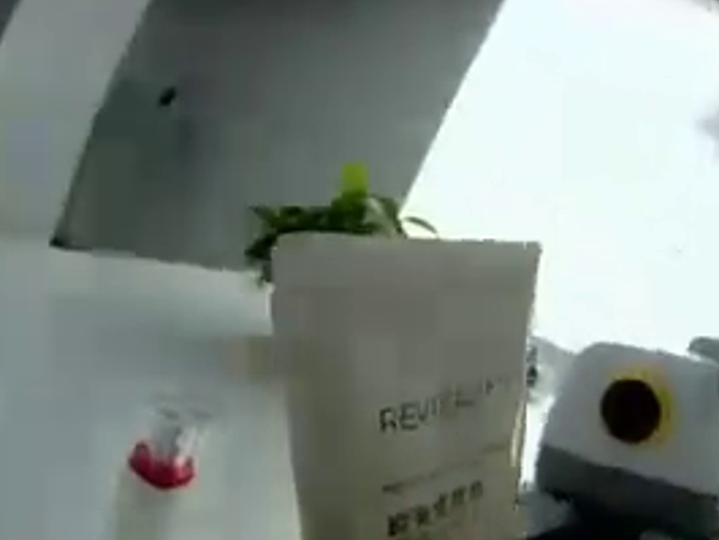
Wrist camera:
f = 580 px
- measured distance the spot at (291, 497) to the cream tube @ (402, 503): 55.8 centimeters.
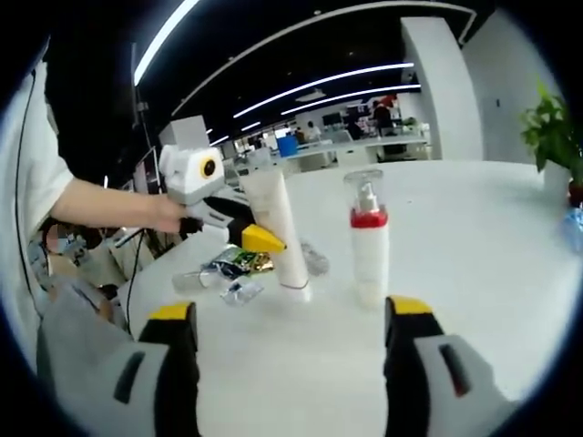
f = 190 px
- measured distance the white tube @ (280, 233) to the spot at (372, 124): 438.4 centimeters.
